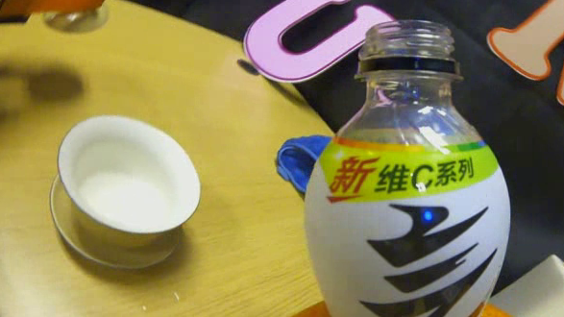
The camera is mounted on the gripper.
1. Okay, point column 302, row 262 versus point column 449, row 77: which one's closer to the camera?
Point column 449, row 77 is nearer.
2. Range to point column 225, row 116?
Maybe 44.5 centimetres.
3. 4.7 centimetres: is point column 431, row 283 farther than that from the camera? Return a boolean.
true
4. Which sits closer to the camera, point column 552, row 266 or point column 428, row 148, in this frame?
That's point column 428, row 148.
